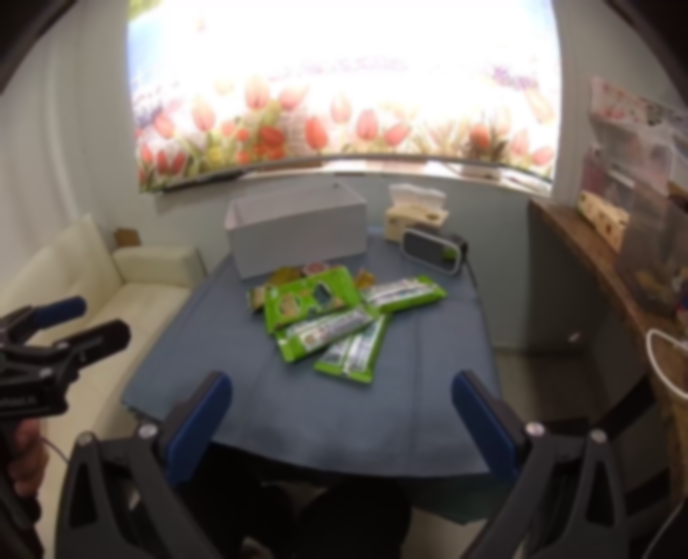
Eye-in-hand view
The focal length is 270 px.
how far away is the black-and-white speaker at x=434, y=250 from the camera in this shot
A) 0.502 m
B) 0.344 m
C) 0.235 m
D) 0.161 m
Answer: A) 0.502 m
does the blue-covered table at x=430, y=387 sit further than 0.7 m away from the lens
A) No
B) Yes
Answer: A) No
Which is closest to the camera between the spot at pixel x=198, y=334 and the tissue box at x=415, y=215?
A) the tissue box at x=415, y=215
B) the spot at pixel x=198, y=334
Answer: B) the spot at pixel x=198, y=334
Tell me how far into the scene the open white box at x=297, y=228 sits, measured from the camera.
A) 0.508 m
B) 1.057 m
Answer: A) 0.508 m
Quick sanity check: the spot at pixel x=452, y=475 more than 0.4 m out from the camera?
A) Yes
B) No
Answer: B) No
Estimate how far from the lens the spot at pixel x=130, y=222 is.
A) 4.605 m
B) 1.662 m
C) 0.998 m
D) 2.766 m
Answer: C) 0.998 m
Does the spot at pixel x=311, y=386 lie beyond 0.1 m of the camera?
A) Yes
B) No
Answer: A) Yes
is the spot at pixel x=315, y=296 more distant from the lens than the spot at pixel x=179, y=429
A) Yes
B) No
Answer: A) Yes
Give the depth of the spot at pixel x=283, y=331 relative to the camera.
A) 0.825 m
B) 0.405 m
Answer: B) 0.405 m
